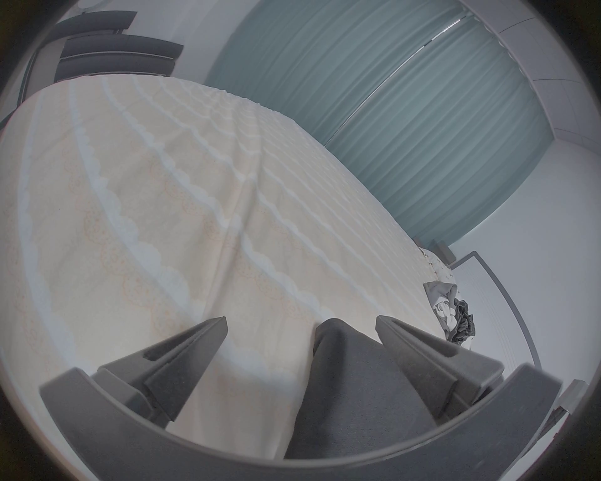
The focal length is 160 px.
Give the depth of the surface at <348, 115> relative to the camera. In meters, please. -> ~1.159 meters.
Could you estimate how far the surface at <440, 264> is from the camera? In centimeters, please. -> ~103.8 centimeters.
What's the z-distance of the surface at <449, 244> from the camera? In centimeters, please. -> ~143.5 centimeters.
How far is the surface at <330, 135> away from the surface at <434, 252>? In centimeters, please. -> ~162.8 centimeters.
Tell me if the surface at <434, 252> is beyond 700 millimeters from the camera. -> Yes.
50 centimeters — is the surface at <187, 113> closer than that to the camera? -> Yes.
